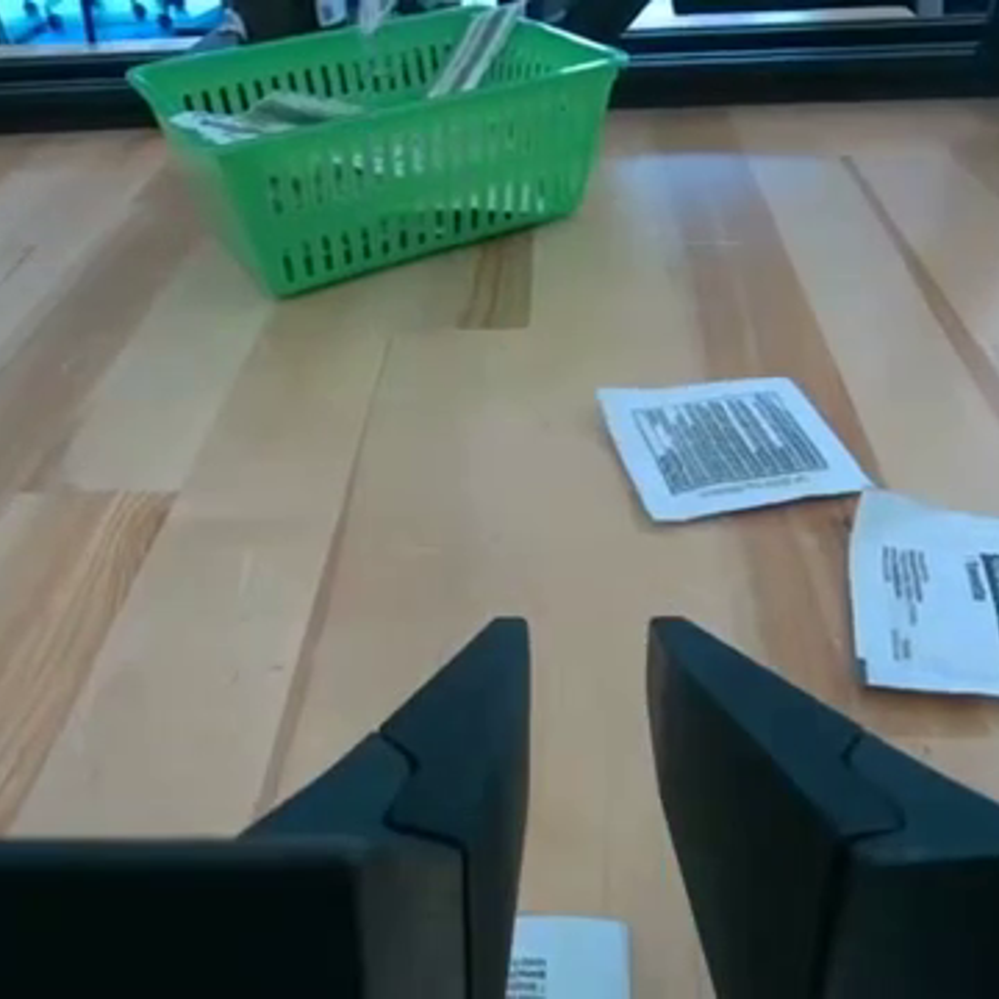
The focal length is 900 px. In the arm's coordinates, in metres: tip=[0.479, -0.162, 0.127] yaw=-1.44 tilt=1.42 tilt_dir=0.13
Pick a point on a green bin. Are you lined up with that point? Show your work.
Green bin: pixel (334, 198)
Where the gripper would land if lowered straight down: (578, 965)
Offset right in the image ≈ -0.068 m
Offset up in the image ≈ 0.219 m
Image right, in the arm's axes = (cos(yaw), sin(yaw)) = (cos(-1.44), sin(-1.44)) = (0.130, -0.991)
Image up, in the arm's axes = (-sin(yaw), cos(yaw)) = (0.991, 0.130)
Move = offset right · image right + offset up · image up = -0.068 · (0.130, -0.991) + 0.219 · (0.991, 0.130) = (0.208, 0.096) m
Goal = tip + move = (0.479, -0.162) + (0.208, 0.096) = (0.687, -0.066) m
Length of the move = √(0.208² + 0.096²) = 0.229 m
Lined up (within 0.02 m)? 0.229 ≥ 0.02, so no
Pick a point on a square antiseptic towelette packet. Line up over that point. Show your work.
Square antiseptic towelette packet: pixel (994, 600)
Where the gripper would land if lowered straight down: (578, 965)
Offset right in the image ≈ 0.093 m
Offset up in the image ≈ 0.070 m
Image right, in the arm's axes = (cos(yaw), sin(yaw)) = (cos(-1.44), sin(-1.44)) = (0.130, -0.991)
Image up, in the arm's axes = (-sin(yaw), cos(yaw)) = (0.991, 0.130)
Move = offset right · image right + offset up · image up = 0.093 · (0.130, -0.991) + 0.070 · (0.991, 0.130) = (0.081, -0.083) m
Goal = tip + move = (0.479, -0.162) + (0.081, -0.083) = (0.560, -0.245) m
Length of the move = √(0.081² + (-0.083)²) = 0.116 m
Lined up before the move (within 0.02 m)? 0.116 ≥ 0.02, so no
